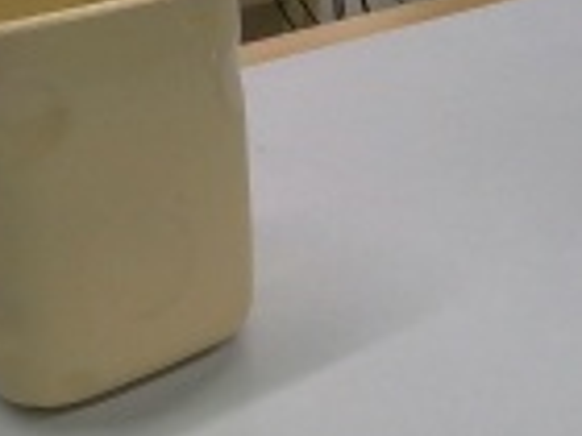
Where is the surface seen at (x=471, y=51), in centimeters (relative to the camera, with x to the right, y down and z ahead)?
(10.2, -9.5, 51.7)

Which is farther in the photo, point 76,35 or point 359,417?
point 359,417

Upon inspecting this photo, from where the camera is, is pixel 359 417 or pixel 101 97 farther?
pixel 359 417

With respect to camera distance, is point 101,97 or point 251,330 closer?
point 101,97

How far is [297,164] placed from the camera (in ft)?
1.260

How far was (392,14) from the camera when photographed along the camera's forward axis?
0.654 meters

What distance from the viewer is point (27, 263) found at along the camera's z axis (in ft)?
0.701

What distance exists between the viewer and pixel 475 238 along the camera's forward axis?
0.324 m

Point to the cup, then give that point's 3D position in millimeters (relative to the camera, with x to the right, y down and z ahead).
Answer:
[68, 168], at (-52, -12, 207)

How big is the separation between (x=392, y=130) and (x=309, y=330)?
164 mm

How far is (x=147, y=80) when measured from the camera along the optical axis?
0.211 meters

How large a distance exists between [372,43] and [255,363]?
316mm

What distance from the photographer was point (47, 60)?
194 millimetres

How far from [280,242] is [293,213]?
0.024m

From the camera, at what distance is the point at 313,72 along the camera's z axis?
492mm

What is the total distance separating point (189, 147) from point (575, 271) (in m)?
0.144

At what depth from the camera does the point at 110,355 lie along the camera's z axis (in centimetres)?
23.7

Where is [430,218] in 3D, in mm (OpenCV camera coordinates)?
(51, 0, 338)
